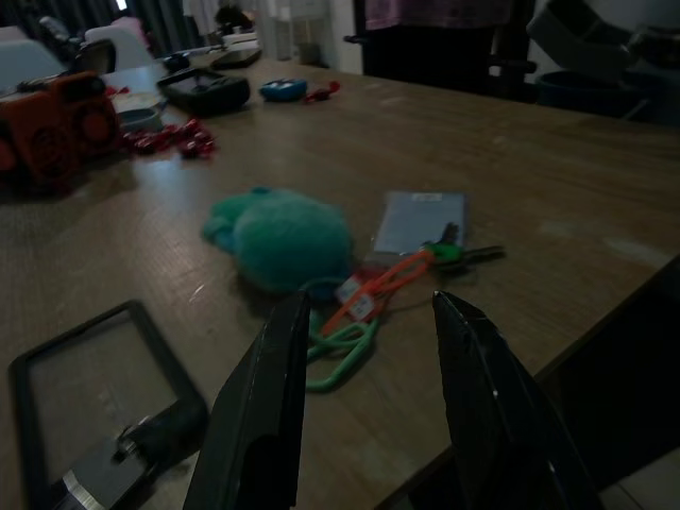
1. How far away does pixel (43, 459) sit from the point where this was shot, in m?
About 0.18 meters
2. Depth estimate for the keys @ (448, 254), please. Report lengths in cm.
About 25 centimeters
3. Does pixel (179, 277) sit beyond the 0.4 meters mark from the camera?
No
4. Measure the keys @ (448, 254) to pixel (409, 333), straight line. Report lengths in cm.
About 6 centimeters
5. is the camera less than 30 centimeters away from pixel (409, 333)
Yes
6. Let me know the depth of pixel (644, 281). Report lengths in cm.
About 23 centimeters
